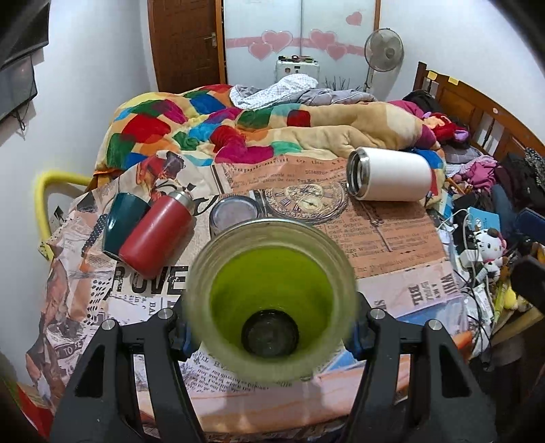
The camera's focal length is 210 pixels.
Of the spot at (432, 207) and the spot at (171, 66), the more remote from the camera is the spot at (171, 66).
The distance between the lens and the spot at (170, 57) is 5.7 feet.
Of the two, the spot at (254, 77) and the spot at (217, 75), the farther is the spot at (217, 75).
The z-distance from the camera to the spot at (193, 302) is 0.2 feet.
Taking depth into account, the spot at (171, 66) and the spot at (226, 243) are 9.4 feet apart.
